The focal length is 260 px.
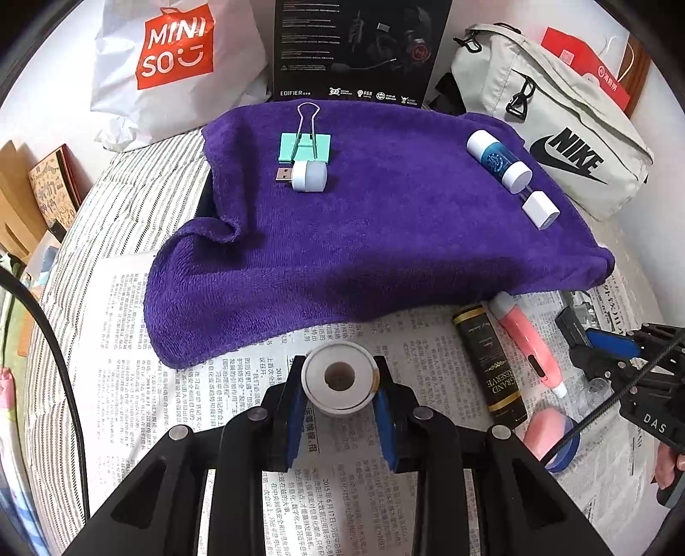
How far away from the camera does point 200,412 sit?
4.29 inches

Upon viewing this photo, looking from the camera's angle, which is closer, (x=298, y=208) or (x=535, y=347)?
(x=535, y=347)

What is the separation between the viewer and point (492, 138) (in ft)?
0.689

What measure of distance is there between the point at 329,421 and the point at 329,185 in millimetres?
159

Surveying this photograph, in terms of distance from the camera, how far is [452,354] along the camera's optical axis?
0.136 m

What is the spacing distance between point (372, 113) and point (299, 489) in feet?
0.996

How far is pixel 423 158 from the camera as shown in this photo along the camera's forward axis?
0.220m

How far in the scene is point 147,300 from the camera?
105 millimetres

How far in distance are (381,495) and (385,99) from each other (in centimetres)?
41.5

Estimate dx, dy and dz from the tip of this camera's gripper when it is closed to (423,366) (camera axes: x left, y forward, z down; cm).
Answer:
(-4.6, 0.2, 0.2)

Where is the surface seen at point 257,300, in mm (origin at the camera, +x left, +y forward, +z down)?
(35, 109, 2)

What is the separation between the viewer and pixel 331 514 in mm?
90

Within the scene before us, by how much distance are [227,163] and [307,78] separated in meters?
0.216

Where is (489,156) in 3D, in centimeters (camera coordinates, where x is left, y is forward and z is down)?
(-15.8, 21.1, -14.7)

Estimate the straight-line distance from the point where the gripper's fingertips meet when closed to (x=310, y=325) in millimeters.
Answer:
25

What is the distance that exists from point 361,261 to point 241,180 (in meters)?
0.099

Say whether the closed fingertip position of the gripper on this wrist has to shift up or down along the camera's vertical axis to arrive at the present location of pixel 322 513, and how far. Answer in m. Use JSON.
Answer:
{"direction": "down", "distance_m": 0.064}

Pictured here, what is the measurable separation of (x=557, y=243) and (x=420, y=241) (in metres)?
0.166

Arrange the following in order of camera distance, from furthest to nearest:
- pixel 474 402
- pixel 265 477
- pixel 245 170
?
1. pixel 245 170
2. pixel 474 402
3. pixel 265 477

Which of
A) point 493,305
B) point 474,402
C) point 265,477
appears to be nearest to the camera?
point 265,477

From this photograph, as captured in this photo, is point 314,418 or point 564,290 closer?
point 314,418

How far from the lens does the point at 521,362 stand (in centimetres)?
13.6

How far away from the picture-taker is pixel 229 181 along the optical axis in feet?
0.487

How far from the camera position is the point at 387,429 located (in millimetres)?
77

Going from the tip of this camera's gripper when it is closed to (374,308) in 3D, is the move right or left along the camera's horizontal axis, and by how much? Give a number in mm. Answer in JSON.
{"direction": "right", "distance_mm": 19}

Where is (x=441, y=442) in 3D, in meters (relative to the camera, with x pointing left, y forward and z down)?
(-0.030, 0.063, 0.042)

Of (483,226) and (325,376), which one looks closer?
(325,376)
